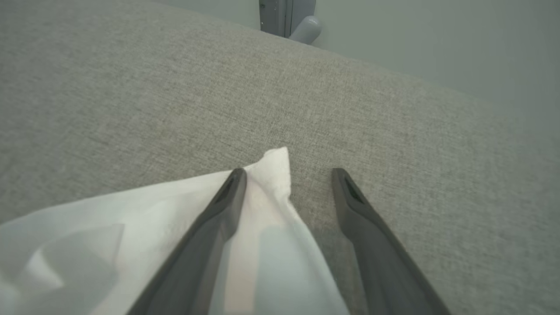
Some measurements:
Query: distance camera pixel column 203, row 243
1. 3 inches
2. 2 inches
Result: 1.
